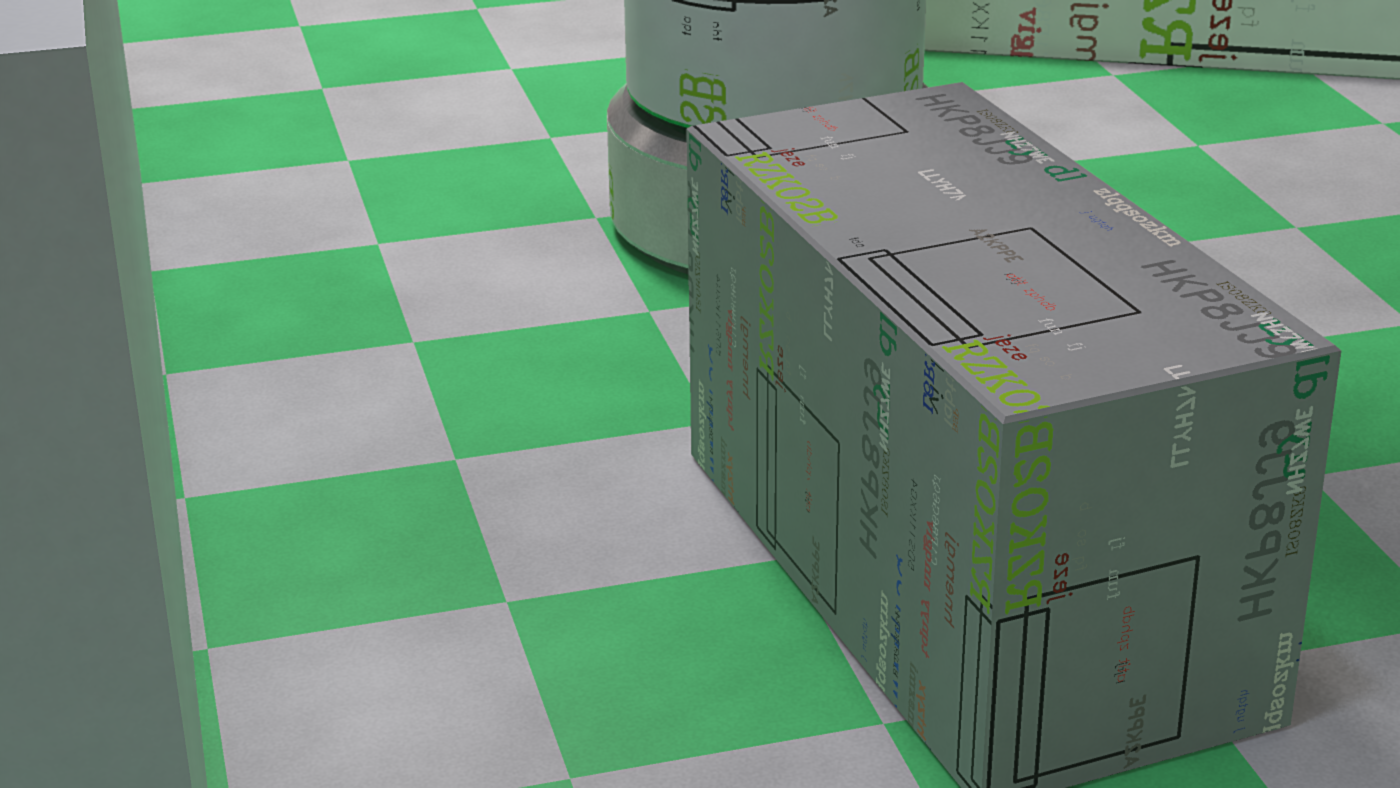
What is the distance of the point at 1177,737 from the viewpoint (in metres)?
0.403

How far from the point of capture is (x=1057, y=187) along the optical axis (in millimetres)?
434

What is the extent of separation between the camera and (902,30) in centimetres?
55.6

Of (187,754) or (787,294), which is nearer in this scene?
(187,754)

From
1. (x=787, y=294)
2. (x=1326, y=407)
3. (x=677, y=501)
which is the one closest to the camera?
(x=1326, y=407)

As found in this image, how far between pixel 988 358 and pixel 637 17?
214mm

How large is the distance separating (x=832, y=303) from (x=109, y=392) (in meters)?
0.182

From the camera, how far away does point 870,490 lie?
16.17 inches

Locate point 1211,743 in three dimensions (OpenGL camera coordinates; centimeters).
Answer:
(8.9, -6.1, -40.7)

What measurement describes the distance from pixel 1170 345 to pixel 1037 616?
0.160ft

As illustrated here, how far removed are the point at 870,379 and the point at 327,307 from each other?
0.666 ft

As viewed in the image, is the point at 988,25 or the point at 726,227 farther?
the point at 988,25

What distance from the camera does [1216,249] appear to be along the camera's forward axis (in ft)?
1.930

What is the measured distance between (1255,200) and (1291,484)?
242 millimetres

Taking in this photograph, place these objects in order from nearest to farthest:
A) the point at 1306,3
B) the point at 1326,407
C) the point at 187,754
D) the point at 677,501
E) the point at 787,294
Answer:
the point at 187,754, the point at 1326,407, the point at 787,294, the point at 677,501, the point at 1306,3

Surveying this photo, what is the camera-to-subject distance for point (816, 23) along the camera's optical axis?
541mm

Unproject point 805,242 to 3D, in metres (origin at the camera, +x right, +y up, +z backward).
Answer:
(0.019, 0.027, -0.417)

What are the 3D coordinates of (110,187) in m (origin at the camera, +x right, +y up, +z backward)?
(-0.066, 0.023, -0.260)

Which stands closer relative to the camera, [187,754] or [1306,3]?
[187,754]

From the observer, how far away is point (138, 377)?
0.277m

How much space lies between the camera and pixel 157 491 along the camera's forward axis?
0.992ft

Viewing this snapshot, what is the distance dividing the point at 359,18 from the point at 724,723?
1.288 feet

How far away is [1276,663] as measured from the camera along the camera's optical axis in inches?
15.92
